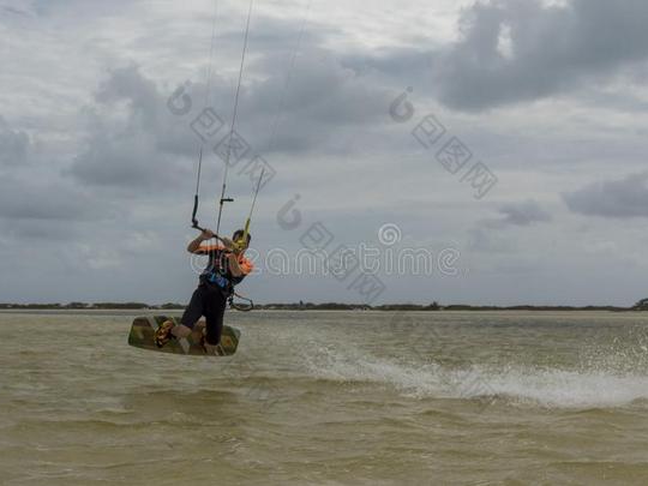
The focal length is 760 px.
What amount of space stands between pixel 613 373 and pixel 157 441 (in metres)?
12.0

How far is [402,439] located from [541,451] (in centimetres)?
162

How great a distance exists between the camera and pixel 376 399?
1270 cm

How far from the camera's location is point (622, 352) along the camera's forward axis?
93.5 feet

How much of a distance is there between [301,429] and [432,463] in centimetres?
246

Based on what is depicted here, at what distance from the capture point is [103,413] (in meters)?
10.6

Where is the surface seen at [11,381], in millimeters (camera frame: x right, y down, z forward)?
(-5698, 2517, 13816)

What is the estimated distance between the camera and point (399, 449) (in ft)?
28.1

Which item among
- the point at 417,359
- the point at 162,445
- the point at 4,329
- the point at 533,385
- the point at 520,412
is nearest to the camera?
the point at 162,445

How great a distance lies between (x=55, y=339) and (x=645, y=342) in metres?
26.3

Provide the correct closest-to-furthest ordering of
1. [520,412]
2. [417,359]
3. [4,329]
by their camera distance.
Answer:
[520,412], [417,359], [4,329]

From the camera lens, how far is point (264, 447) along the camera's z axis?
8698 mm

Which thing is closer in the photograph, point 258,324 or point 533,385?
point 533,385

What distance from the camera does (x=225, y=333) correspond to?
15.2 metres

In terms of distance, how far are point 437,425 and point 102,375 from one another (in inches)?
314

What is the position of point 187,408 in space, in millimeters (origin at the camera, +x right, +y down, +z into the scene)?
(-2055, 2500, 11424)

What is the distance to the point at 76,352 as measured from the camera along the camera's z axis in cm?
2135

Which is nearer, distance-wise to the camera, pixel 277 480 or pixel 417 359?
pixel 277 480

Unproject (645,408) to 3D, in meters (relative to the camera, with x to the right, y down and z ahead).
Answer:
(5.01, 2.59, 11.78)

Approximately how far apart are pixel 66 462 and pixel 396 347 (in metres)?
20.0

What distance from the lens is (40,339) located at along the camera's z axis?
28.3m

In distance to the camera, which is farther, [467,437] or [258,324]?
[258,324]

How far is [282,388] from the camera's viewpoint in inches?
556
